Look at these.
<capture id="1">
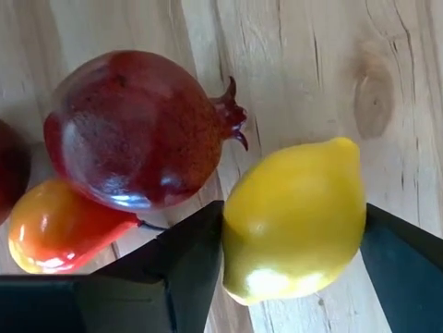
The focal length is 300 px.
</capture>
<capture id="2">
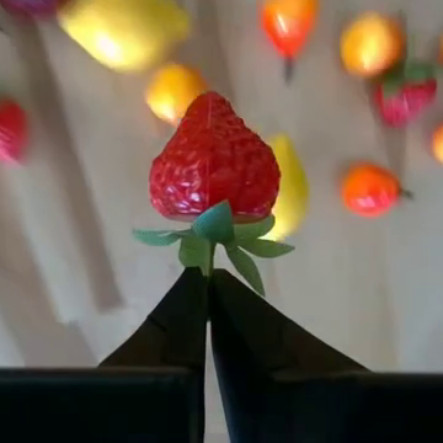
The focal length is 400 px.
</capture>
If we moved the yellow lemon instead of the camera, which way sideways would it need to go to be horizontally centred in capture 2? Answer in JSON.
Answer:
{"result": "right"}
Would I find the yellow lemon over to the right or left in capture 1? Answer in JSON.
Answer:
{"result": "right"}
